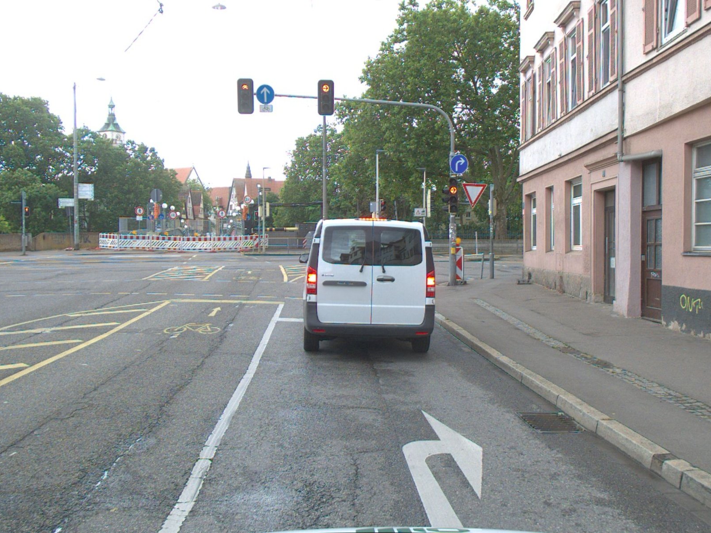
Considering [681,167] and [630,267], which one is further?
[630,267]

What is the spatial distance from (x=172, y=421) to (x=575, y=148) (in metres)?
14.5

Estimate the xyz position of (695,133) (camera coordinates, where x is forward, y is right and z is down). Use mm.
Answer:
(11829, 5679, -2121)

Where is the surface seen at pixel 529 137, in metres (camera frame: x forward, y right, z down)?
(23.87, 5.82, -4.10)

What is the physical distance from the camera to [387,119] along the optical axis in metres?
48.3

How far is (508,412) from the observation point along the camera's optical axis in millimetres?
6940

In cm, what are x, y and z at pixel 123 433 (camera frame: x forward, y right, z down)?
(604, -193, 132)

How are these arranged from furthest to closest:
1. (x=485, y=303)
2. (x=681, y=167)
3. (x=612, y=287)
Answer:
(x=485, y=303), (x=612, y=287), (x=681, y=167)

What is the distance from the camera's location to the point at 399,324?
9730 millimetres

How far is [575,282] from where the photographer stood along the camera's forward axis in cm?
1840

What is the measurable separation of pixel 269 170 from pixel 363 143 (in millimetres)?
8308

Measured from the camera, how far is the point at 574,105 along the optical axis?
18.7 metres

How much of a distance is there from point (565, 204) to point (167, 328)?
1145cm

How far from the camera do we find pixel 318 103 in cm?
2254

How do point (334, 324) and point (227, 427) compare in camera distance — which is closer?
point (227, 427)

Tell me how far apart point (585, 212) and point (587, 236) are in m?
0.54

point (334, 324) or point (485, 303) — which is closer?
point (334, 324)

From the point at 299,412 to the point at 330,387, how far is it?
120 centimetres

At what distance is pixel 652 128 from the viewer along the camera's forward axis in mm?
13340

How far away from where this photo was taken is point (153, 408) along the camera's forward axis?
6.93 metres

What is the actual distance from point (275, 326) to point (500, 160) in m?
43.8

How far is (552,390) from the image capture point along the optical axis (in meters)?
7.61

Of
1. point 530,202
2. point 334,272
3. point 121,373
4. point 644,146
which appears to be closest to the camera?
point 121,373
